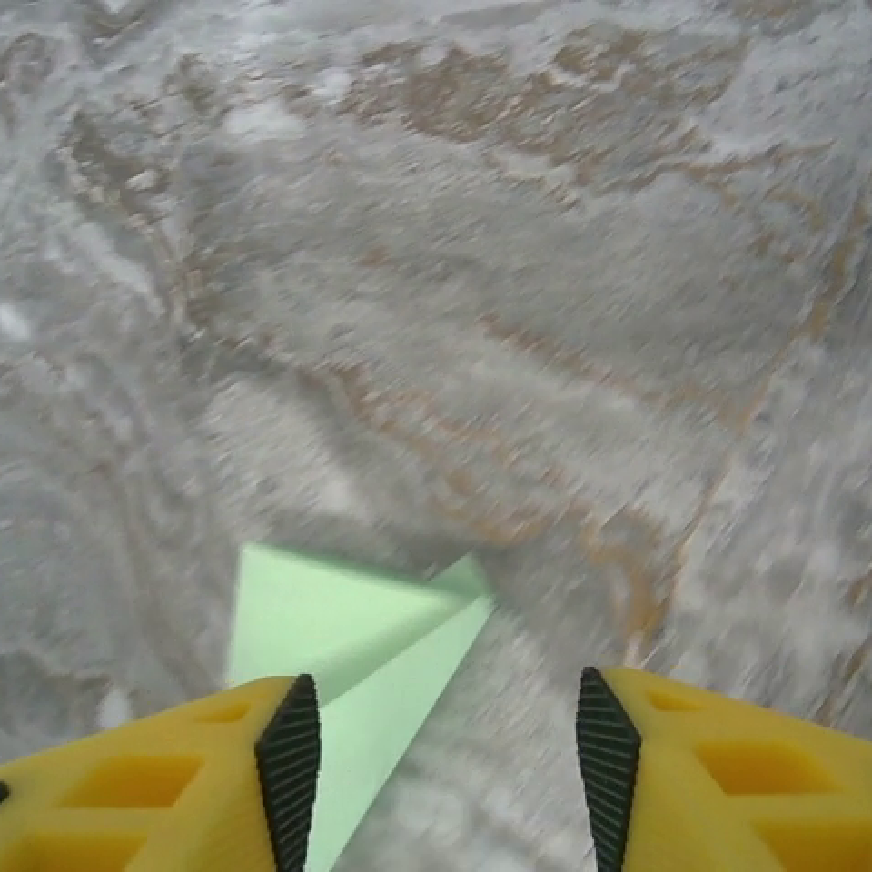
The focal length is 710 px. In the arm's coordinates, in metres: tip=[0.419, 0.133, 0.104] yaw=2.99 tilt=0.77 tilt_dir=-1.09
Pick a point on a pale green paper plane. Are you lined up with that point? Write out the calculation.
Pale green paper plane: pixel (384, 640)
Going straight down, the gripper lands at: (633, 629)
Error right in the image ≈ -0.067 m
Error up in the image ≈ -0.005 m
Image right, in the arm's axes = (cos(yaw), sin(yaw)) = (cos(2.99), sin(2.99)) = (-0.989, 0.151)
Image up, in the arm's axes = (-sin(yaw), cos(yaw)) = (-0.151, -0.989)
Move = error right × image right + error up × image up = -0.067 × (-0.989, 0.151) + (-0.005) × (-0.151, -0.989) = (0.067, -0.005) m
New position = tip + move = (0.419, 0.133) + (0.067, -0.005) = (0.486, 0.128) m
Length of the move = √(0.067² + (-0.005)²) = 0.067 m
Lined up (within 0.02 m)? 0.067 ≥ 0.02, so no
